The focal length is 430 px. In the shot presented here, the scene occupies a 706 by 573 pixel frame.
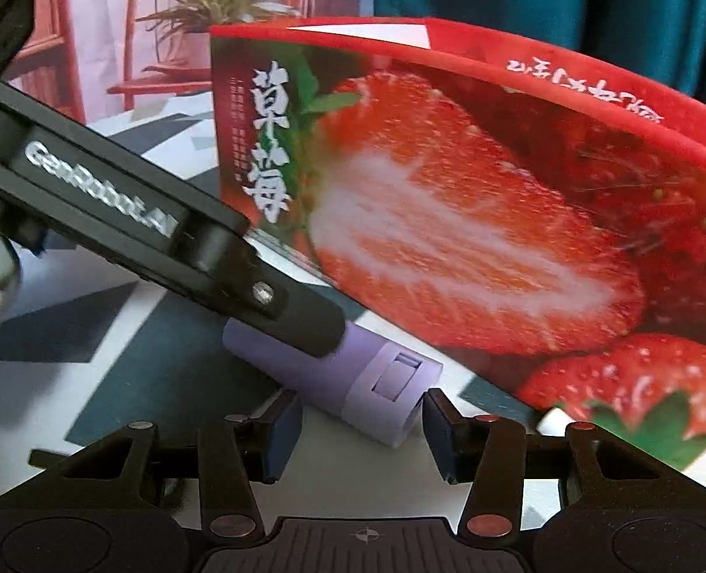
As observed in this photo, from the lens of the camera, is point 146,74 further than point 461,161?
Yes

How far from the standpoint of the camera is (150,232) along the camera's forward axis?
0.077 m

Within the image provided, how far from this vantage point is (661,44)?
0.302 metres

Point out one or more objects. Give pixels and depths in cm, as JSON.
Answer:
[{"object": "case", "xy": [377, 384], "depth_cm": 14.2}]

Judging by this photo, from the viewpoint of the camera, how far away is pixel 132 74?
79.0 centimetres

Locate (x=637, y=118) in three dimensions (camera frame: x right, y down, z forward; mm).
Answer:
(82, -49, 100)

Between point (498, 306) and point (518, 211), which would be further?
point (498, 306)

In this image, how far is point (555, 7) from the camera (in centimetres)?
33.5

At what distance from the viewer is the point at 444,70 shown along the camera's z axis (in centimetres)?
13.3

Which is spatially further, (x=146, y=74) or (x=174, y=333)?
(x=146, y=74)

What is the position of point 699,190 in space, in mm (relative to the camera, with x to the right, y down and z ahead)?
(99, -28, 93)

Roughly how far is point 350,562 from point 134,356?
0.571 ft

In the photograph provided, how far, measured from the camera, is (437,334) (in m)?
0.195

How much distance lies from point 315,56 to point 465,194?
0.087 m

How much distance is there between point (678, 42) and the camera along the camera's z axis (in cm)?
29.5

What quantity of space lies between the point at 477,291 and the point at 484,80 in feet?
0.266

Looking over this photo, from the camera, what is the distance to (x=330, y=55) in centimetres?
16.2

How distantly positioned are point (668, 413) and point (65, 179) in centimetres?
19.4
